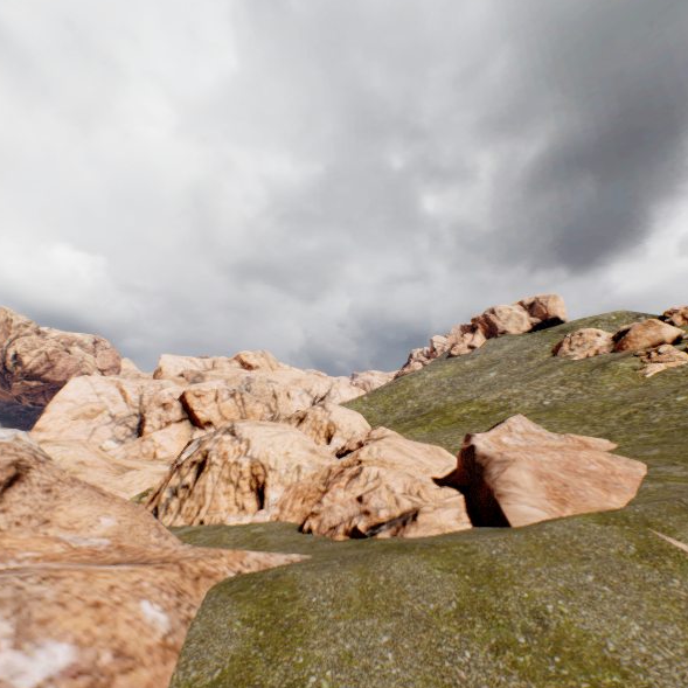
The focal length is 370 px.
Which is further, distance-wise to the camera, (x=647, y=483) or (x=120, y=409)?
(x=120, y=409)

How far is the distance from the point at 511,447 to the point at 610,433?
1394 cm

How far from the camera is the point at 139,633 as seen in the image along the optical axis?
4.71 metres

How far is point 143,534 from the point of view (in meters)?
12.1

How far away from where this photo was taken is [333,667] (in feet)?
14.0

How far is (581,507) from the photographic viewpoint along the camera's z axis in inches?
353

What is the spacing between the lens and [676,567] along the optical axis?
209 inches

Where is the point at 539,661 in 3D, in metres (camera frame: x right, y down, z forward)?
(2.09, 3.43, 4.07)

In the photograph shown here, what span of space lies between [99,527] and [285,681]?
9.82 m

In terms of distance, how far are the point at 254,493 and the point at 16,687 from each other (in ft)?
59.8

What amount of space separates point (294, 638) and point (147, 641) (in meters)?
1.83

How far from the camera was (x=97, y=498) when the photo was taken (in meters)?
12.3

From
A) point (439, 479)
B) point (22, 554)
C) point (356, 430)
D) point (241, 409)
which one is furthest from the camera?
point (241, 409)

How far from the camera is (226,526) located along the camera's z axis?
18538 mm

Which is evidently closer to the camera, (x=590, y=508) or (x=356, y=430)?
(x=590, y=508)

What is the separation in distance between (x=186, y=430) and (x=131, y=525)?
6560 centimetres

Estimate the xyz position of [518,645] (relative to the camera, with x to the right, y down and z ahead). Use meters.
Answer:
(1.98, 3.45, 4.32)

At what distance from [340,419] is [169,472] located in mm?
16563

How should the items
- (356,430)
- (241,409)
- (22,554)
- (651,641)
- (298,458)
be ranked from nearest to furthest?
(651,641) < (22,554) < (298,458) < (356,430) < (241,409)

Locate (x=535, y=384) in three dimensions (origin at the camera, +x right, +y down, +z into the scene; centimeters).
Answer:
(3016, 670, 5936)

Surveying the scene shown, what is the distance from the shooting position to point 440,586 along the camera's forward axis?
561 cm

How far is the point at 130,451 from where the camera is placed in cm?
6538
